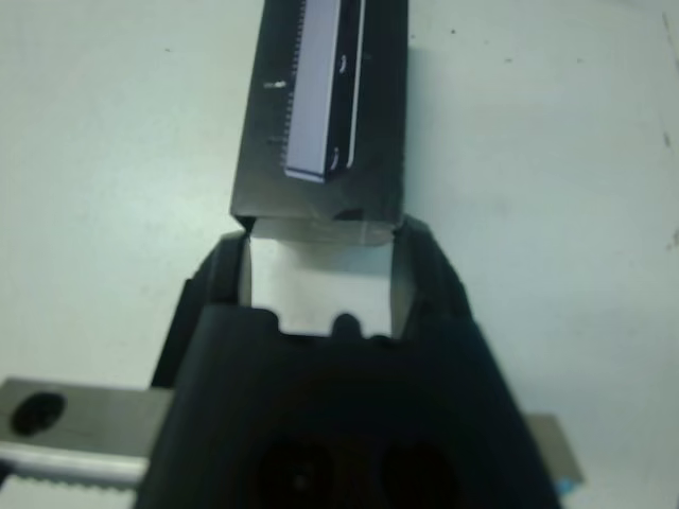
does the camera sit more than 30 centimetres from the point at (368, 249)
No.
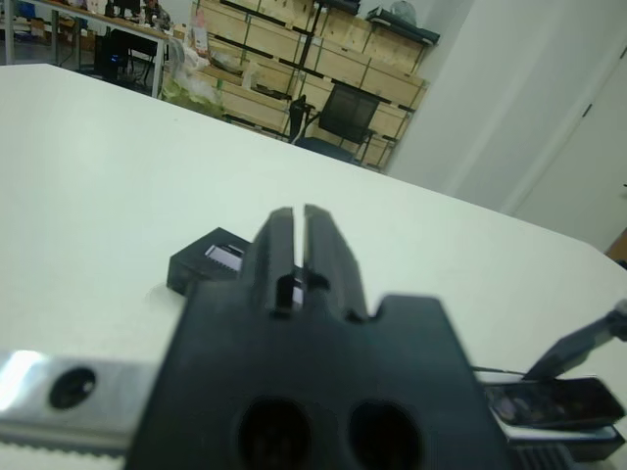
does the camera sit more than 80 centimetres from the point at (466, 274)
No.
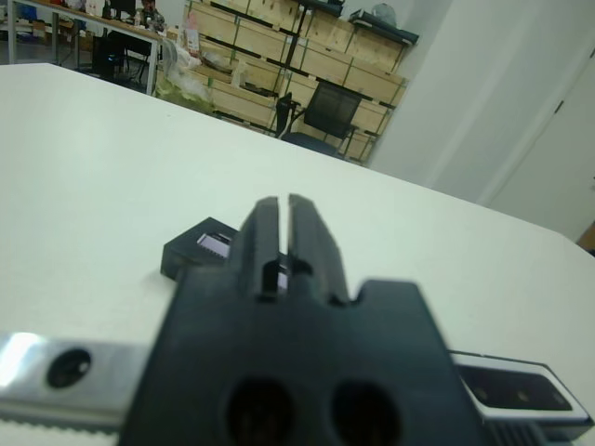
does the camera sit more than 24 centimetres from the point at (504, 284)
Yes.
